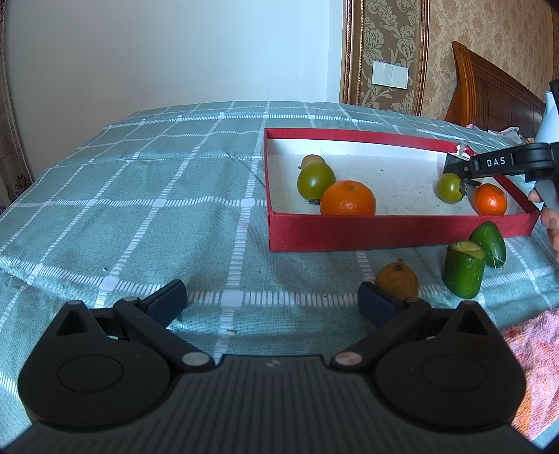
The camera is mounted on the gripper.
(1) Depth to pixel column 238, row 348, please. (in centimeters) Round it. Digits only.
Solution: 13
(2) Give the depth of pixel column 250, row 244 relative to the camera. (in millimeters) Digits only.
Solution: 193
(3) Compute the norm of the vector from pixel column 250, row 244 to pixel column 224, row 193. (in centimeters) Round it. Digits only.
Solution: 8
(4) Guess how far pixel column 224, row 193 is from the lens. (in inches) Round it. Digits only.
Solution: 10
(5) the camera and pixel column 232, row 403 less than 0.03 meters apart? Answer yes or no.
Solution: No.
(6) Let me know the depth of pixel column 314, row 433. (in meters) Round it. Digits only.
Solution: 0.04
